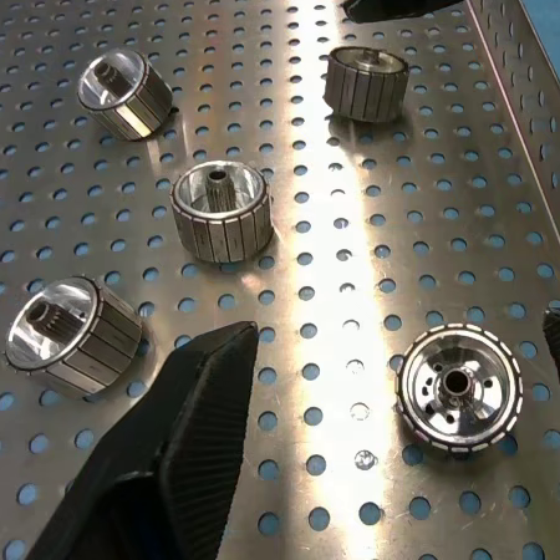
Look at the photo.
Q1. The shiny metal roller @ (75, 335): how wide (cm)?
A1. The real width of the shiny metal roller @ (75, 335) is roughly 3.7 centimeters.

